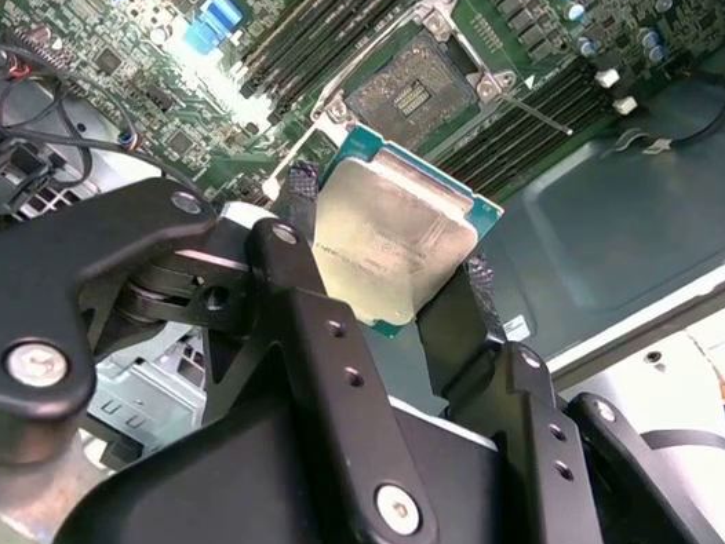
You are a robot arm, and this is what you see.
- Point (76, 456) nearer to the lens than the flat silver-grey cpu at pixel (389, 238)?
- yes
